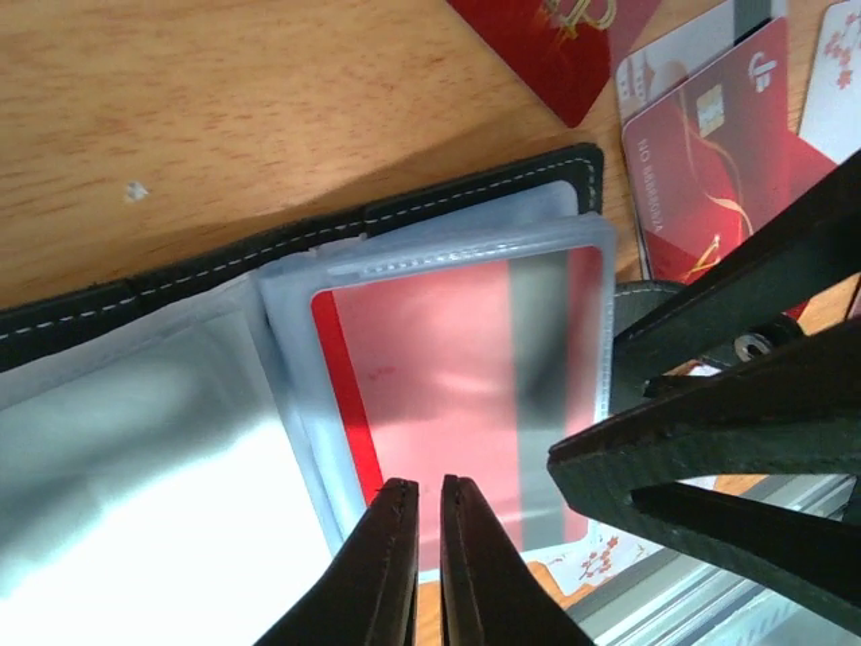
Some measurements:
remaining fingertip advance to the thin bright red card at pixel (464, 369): 2 centimeters.
